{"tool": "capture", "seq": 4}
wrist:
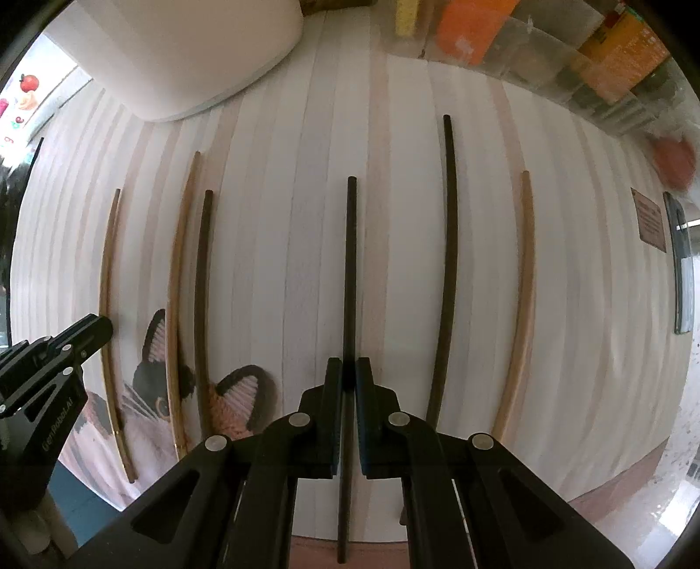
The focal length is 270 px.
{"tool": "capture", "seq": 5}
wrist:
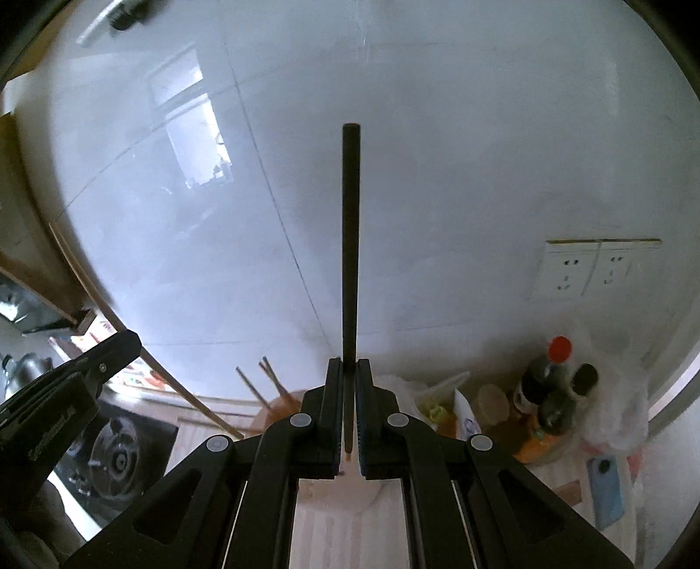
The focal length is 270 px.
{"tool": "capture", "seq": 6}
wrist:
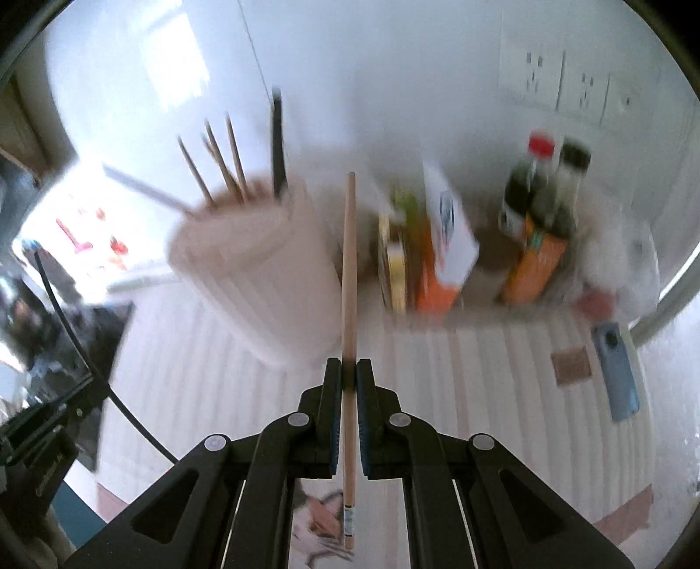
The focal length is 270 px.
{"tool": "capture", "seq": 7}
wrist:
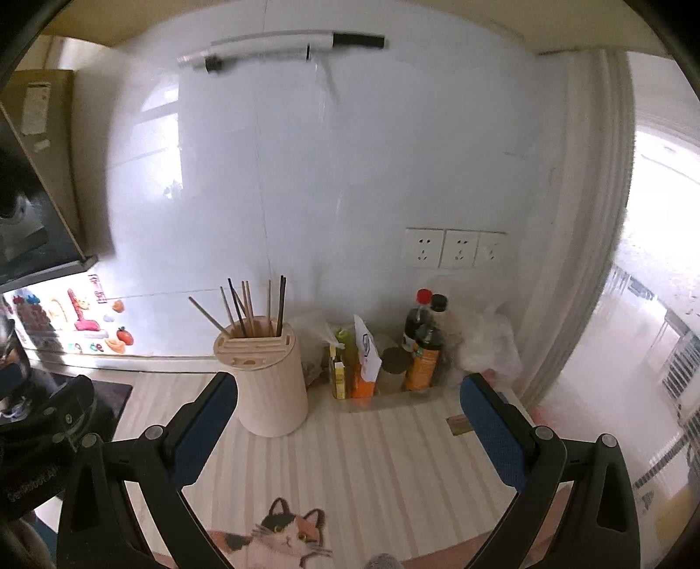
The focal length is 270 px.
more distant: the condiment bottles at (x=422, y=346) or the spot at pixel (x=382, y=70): The condiment bottles at (x=422, y=346).
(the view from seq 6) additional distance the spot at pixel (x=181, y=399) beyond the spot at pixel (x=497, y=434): 0.081 metres.
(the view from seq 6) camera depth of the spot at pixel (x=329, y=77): 0.197 metres.
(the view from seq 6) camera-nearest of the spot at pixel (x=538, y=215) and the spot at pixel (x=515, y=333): The spot at pixel (x=538, y=215).
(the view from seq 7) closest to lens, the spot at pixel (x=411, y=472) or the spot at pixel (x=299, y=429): The spot at pixel (x=411, y=472).
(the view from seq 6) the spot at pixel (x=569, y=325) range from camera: 0.292 metres.
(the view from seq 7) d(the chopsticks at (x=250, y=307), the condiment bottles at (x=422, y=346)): 0.330 metres.
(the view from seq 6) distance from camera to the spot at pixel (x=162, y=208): 0.322 metres.
